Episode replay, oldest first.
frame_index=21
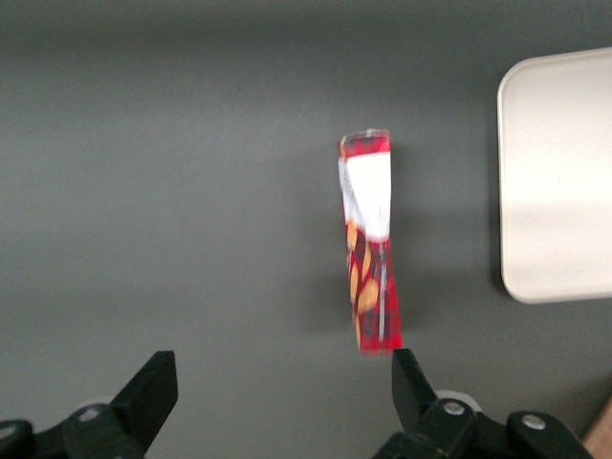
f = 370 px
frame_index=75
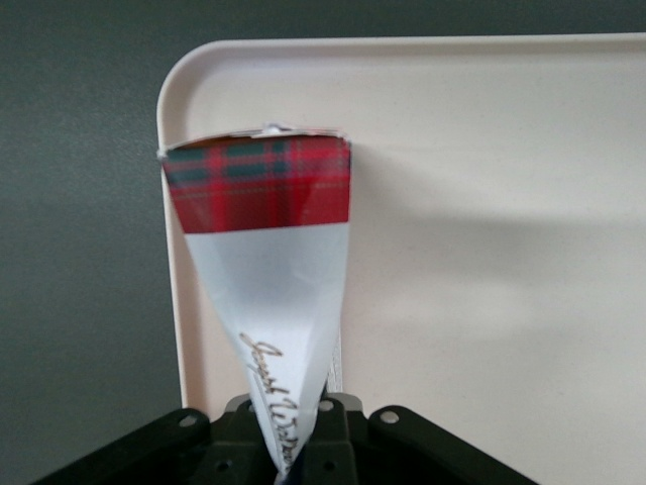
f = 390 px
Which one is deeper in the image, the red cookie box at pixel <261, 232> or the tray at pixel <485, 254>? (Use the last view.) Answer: The tray
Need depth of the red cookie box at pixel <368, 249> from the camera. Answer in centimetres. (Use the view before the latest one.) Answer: 36 centimeters
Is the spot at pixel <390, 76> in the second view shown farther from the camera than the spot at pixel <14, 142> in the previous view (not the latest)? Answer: No
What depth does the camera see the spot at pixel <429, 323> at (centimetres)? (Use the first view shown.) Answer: 46 centimeters
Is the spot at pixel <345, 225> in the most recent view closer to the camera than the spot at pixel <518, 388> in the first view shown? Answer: Yes
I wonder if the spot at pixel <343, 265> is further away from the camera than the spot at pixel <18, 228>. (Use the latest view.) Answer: No
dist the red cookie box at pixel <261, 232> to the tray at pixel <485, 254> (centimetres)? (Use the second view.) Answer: 15 centimeters
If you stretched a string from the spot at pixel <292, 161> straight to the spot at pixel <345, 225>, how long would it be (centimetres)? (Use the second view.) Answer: 2 centimeters
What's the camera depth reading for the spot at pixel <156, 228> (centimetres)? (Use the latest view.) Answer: 20 centimeters
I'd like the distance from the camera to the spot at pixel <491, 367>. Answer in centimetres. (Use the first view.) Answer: 46 centimeters
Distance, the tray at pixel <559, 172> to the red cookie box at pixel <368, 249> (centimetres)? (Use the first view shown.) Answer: 24 centimeters
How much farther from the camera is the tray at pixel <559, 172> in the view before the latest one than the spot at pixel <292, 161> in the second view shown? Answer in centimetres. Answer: 31 centimeters
